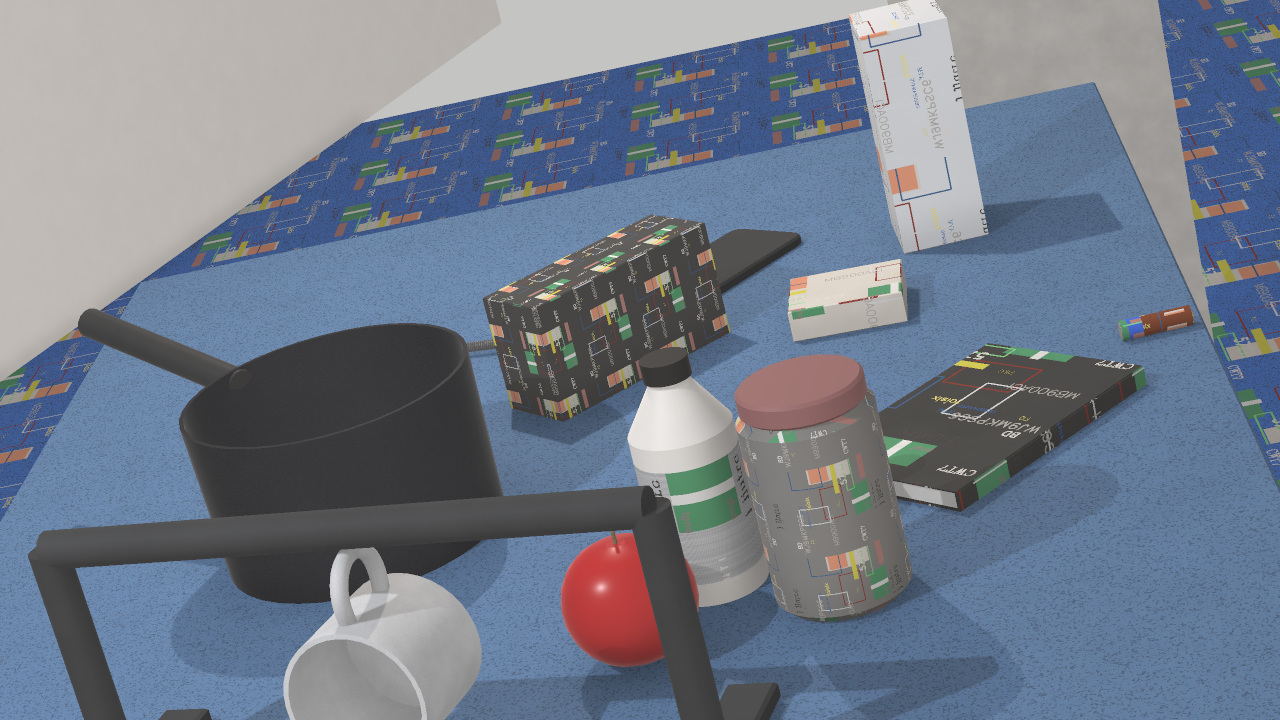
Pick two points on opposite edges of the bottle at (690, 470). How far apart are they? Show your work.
Actual size: about 16.0 cm
Edge pixels: (660, 349), (723, 603)
Apparent size = sqrt((723 - 660)^2 + (603 - 349)^2) = 262 px
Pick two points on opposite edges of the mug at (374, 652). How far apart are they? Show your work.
Actual size: about 9.2 cm
Edge pixels: (319, 628), (466, 692)
Apparent size = sqrt((466 - 319)^2 + (692 - 628)^2) = 160 px
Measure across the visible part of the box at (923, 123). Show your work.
Actual size: about 7.3 cm
Edge pixels: (873, 134), (965, 115)
Apparent size = sqrt((965 - 873)^2 + (134 - 115)^2) = 94 px
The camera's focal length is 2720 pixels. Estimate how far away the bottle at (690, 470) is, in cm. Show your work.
Distance from the camera = focal length * actual size / apparent size = 2720 * 16.0 / 262 = 166.1 cm
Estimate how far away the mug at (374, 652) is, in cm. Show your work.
Distance from the camera = focal length * actual size / apparent size = 2720 * 9.2 / 160 = 156.4 cm
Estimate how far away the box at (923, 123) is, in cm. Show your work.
Distance from the camera = focal length * actual size / apparent size = 2720 * 7.3 / 94 = 211.2 cm
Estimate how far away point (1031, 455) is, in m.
1.731
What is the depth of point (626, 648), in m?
1.565
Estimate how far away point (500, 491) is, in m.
1.857
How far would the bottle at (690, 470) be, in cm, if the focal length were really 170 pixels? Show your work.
Distance from the camera = focal length * actual size / apparent size = 170 * 16.0 / 262 = 10.4 cm
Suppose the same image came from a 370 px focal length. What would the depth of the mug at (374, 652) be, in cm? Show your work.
Distance from the camera = focal length * actual size / apparent size = 370 * 9.2 / 160 = 21.3 cm
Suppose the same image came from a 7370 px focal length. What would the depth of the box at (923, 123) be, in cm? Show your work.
Distance from the camera = focal length * actual size / apparent size = 7370 * 7.3 / 94 = 572.4 cm
